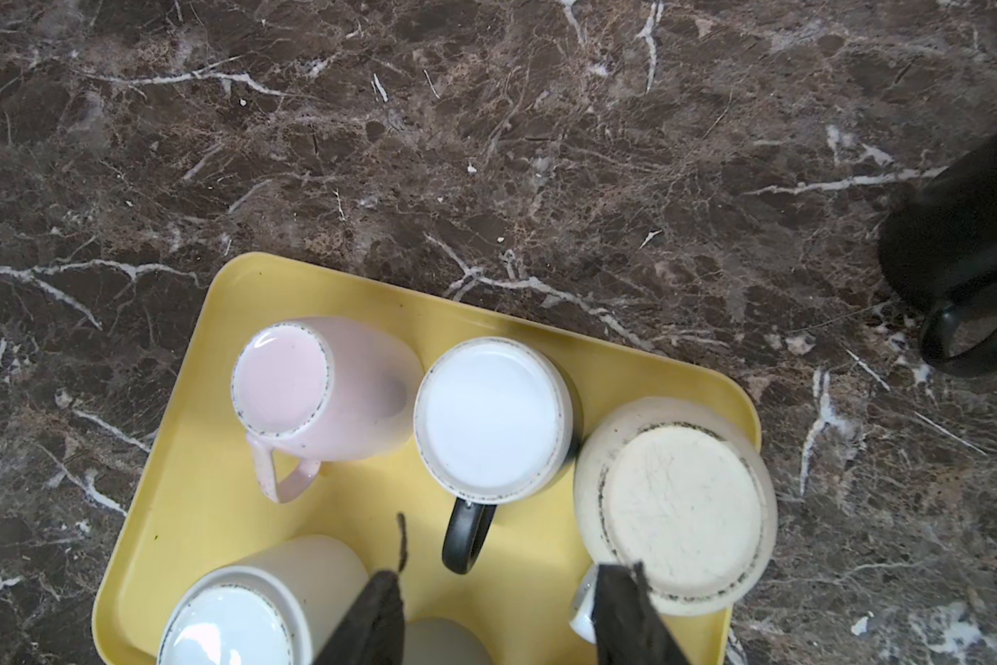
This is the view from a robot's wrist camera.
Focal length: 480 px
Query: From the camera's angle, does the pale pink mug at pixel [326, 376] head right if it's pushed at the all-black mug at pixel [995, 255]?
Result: yes
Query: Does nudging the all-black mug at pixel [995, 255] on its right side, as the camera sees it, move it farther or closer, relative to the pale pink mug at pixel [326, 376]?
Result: closer
